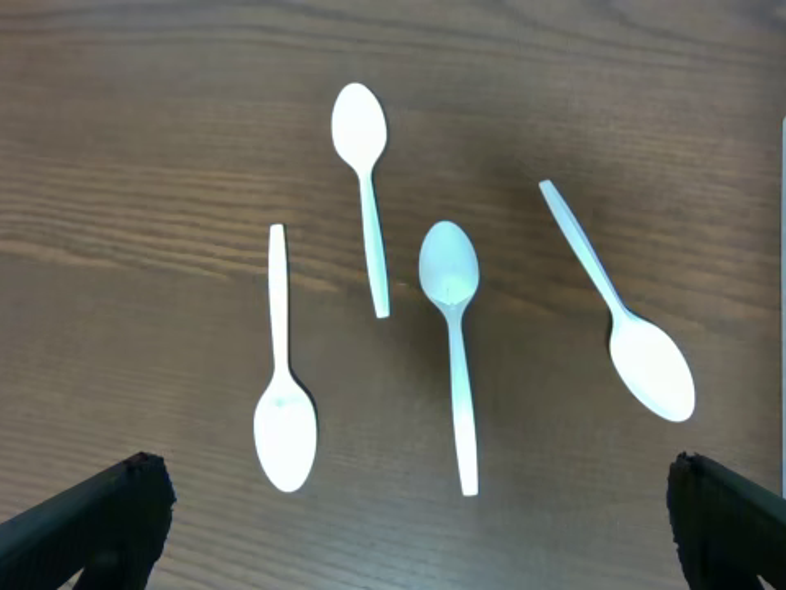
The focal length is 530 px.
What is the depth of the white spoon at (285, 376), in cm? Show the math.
Real size ≈ 15.5 cm
Opposite edges: (285, 245), (285, 490)
Size in pixels = 490 - 245 = 245 px
Depth = focal length * real size / size in pixels = 530 * 15.5 / 245 = 33.5 cm
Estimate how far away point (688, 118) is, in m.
0.359
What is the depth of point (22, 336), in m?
0.354
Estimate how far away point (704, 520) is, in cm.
8.2
